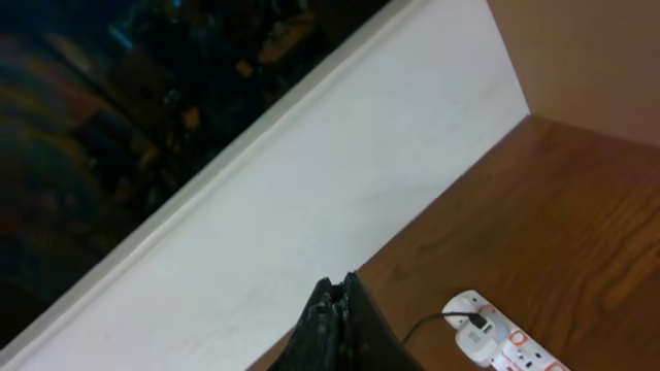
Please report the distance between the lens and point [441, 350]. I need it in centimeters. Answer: approx. 52.7 cm
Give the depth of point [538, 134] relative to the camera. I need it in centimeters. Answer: approx. 69.0 cm
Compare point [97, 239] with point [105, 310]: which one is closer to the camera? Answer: point [105, 310]
